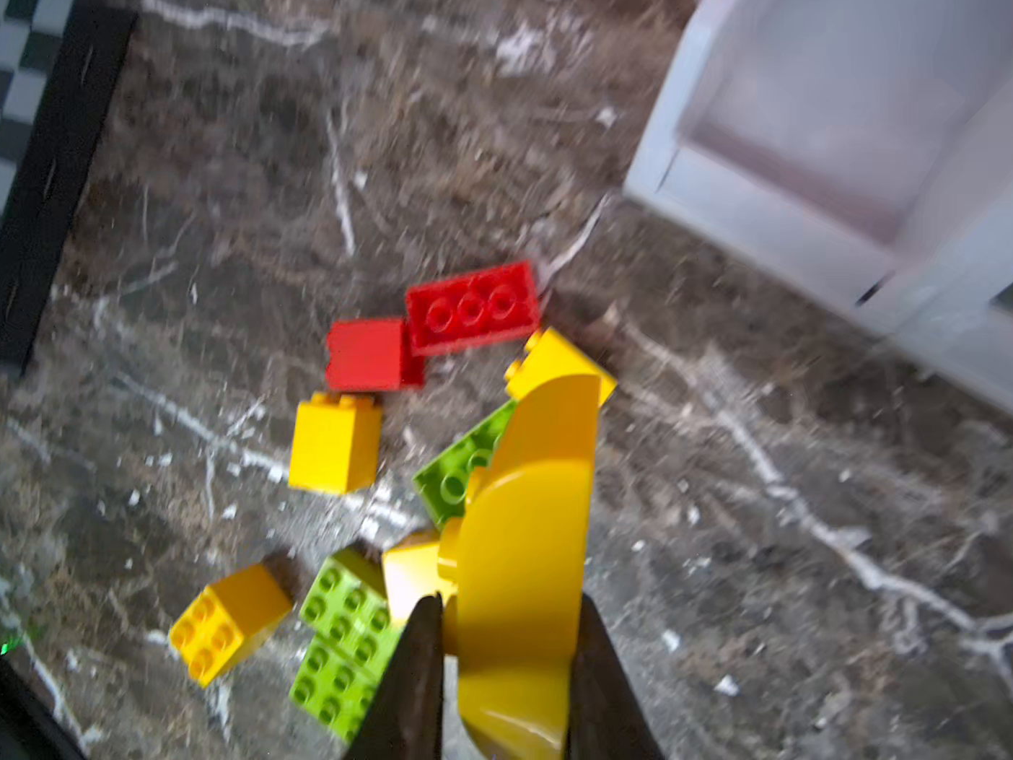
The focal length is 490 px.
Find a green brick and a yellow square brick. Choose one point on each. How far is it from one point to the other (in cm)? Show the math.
Green brick: at (332, 689), depth ~ 23.6 cm
Yellow square brick: at (337, 421), depth ~ 23.9 cm
Gap across the image ~ 12.1 cm
Depth gap = 23.9 - 23.6 = 0.3 cm
Straight-line distance = sqrt(gap across the image**2 + depth gap**2) = sqrt(12.1**2 + 0.3**2) = 12.1 cm
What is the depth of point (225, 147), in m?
0.306
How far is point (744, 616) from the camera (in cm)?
21.8
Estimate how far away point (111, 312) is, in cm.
31.4
